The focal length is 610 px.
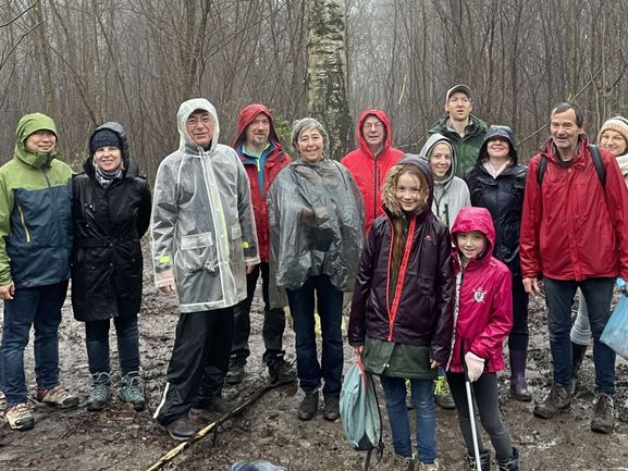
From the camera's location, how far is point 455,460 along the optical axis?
3.60 metres

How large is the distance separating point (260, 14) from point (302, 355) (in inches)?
277

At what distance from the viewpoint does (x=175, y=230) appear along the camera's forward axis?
12.8 feet

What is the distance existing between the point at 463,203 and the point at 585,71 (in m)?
9.74

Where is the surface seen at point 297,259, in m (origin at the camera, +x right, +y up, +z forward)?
(-0.10, -0.16, 3.97)

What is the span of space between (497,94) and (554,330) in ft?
26.5

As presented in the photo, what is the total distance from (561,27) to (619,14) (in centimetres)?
129

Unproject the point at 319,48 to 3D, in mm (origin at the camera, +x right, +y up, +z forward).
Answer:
(59, 1930, 6253)

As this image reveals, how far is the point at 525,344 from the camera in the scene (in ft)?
14.2

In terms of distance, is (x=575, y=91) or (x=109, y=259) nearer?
(x=109, y=259)

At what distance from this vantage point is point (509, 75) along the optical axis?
11.4m

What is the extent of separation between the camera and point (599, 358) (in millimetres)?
3988

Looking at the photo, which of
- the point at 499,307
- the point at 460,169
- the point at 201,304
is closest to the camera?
the point at 499,307

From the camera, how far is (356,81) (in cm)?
2938

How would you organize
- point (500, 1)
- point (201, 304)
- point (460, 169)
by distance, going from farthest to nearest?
1. point (500, 1)
2. point (460, 169)
3. point (201, 304)

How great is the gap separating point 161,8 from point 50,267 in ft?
26.8

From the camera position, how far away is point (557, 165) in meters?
3.80

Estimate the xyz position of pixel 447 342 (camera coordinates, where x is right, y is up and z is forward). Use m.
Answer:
(0.71, -0.56, 3.16)

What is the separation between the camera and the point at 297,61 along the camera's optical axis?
35.4ft

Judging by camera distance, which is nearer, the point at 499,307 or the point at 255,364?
the point at 499,307

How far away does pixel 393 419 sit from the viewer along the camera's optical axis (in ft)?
11.1

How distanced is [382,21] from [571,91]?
933 inches

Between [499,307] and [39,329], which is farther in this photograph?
[39,329]
